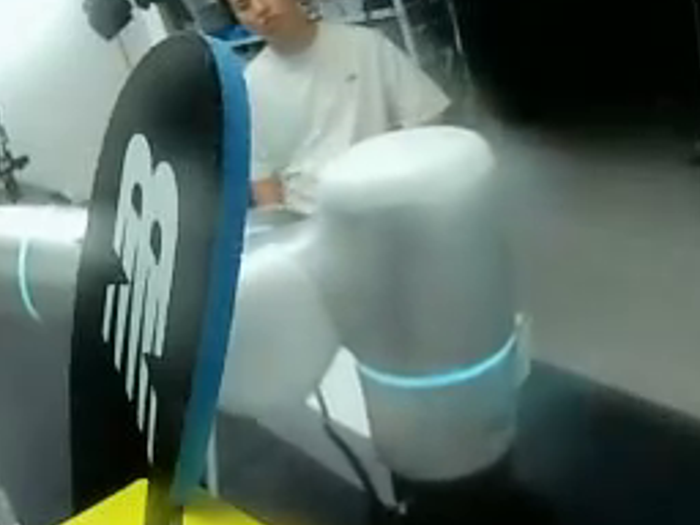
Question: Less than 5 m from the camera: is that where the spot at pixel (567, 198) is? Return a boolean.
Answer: True

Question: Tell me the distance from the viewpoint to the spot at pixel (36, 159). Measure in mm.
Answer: Close to 4197 mm.

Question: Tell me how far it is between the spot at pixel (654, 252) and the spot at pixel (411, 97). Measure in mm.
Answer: Estimated: 1540 mm.

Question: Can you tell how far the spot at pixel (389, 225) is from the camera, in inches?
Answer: The camera is 10.6 in from the spot at pixel (389, 225).

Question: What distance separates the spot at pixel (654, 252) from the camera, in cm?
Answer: The camera is 238.7 cm from the spot at pixel (654, 252).

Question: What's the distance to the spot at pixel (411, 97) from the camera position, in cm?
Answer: 156.4 cm or so.

